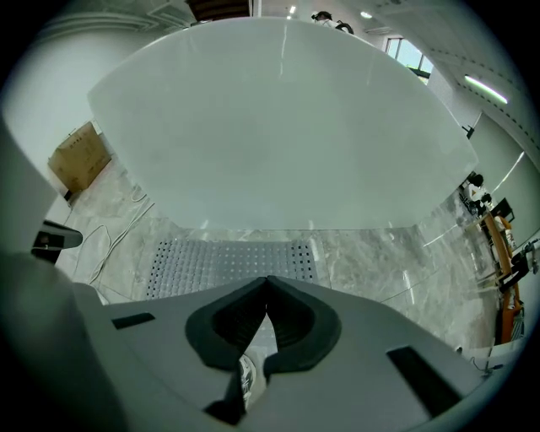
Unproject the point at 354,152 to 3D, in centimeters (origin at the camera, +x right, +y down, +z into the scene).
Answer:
(23.3, -15.6, 29.0)

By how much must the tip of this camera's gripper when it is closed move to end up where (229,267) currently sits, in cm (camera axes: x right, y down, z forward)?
(-14.1, 15.9, 31.9)

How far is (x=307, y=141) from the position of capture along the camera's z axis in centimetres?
28.1

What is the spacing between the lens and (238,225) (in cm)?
50.4

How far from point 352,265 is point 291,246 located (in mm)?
290

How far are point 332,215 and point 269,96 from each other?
0.448 m

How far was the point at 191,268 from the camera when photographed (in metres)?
0.398

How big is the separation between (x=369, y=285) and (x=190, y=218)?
823 mm

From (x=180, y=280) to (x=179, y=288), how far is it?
0.102ft

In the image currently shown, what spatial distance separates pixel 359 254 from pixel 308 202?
14.87 inches

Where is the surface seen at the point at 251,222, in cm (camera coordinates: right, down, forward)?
(-7.4, 5.2, 49.1)

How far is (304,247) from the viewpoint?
506 mm

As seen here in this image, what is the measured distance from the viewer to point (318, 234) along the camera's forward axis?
547mm

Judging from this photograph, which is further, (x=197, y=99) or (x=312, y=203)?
(x=312, y=203)

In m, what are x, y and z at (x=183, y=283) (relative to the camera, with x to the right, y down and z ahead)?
(-0.308, 0.265, 0.362)

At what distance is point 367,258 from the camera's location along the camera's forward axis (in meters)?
0.489

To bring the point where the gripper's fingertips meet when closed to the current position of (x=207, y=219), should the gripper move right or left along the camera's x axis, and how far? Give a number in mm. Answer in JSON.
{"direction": "left", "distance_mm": 246}

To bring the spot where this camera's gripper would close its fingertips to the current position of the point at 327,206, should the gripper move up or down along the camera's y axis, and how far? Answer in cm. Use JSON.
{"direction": "up", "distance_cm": 6.3}

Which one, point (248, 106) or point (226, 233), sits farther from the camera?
point (226, 233)

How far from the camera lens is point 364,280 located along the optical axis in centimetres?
42.6

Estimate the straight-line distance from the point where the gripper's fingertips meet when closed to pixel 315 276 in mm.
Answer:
427

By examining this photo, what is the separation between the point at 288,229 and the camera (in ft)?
1.763

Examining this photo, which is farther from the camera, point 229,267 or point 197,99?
point 229,267

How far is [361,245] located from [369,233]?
106 millimetres

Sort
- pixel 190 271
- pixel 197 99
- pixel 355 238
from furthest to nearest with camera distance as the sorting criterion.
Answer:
1. pixel 355 238
2. pixel 190 271
3. pixel 197 99

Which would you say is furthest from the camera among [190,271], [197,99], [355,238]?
[355,238]

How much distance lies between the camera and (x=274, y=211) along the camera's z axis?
454 millimetres
